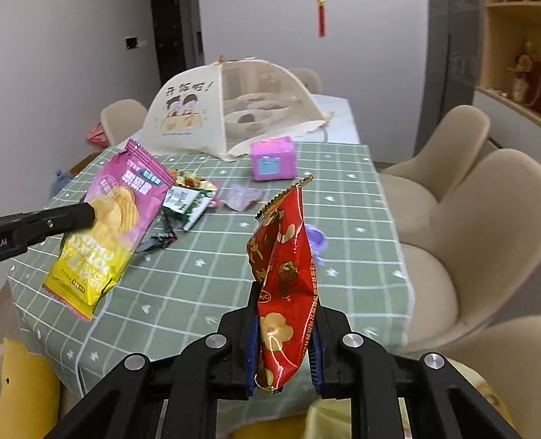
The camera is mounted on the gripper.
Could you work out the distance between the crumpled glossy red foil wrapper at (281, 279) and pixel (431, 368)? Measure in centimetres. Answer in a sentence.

Between the crumpled glossy red foil wrapper at (281, 279) and pixel (431, 368), the distance is 6.1 cm.

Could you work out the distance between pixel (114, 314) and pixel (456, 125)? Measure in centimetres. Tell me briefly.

Between pixel (114, 314) and pixel (456, 125), the distance is 124.8 cm.

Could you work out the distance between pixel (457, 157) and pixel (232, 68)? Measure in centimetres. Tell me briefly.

Between pixel (457, 157) and pixel (232, 68), the distance is 91.9 cm.

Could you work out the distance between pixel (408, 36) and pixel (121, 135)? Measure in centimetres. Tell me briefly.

Between pixel (408, 36) and pixel (121, 135), the distance is 207.2 cm.

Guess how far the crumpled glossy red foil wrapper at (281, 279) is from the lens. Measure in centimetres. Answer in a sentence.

From where the picture was taken, the crumpled glossy red foil wrapper at (281, 279) is about 9.6 cm away.

